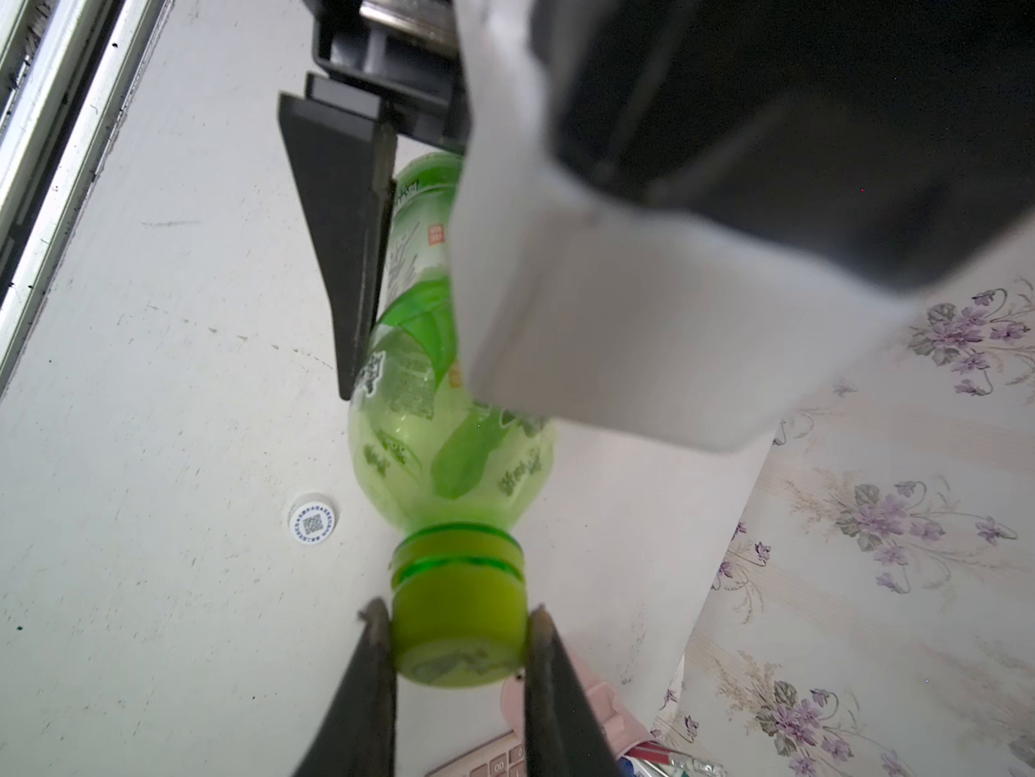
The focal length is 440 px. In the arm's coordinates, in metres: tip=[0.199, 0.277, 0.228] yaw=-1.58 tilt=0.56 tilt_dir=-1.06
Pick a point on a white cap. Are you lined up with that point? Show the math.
White cap: at (312, 523)
Going straight down, the gripper lands at: (461, 634)
Offset right in the image ≈ 0.004 m
Offset up in the image ≈ -0.080 m, after correcting for the viewing angle (in raw pixels, the point is above the landing spot)
Image right, in the arm's axes = (cos(yaw), sin(yaw)) = (cos(-1.58), sin(-1.58)) = (-0.009, -1.000)
Image up, in the arm's axes = (-sin(yaw), cos(yaw)) = (1.000, -0.009)
Move = offset right × image right + offset up × image up = 0.004 × (-0.009, -1.000) + (-0.080) × (1.000, -0.009) = (-0.080, -0.003) m
New position = tip + move = (0.199, 0.277) + (-0.080, -0.003) = (0.119, 0.274) m
Length of the move = √((-0.080)² + (-0.003)²) = 0.080 m
Lined up (within 0.02 m)? 0.080 ≥ 0.02, so no
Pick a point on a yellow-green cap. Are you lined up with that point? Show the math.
Yellow-green cap: at (457, 633)
Going straight down, the gripper lands at: (461, 634)
Offset right in the image ≈ -0.006 m
Offset up in the image ≈ 0.010 m
Image right, in the arm's axes = (cos(yaw), sin(yaw)) = (cos(-1.58), sin(-1.58)) = (-0.009, -1.000)
Image up, in the arm's axes = (-sin(yaw), cos(yaw)) = (1.000, -0.009)
Move = offset right × image right + offset up × image up = -0.006 × (-0.009, -1.000) + 0.010 × (1.000, -0.009) = (0.010, 0.006) m
New position = tip + move = (0.199, 0.277) + (0.010, 0.006) = (0.209, 0.283) m
Length of the move = √(0.010² + 0.006²) = 0.012 m
Lined up (within 0.02 m)? 0.012 < 0.02, so yes
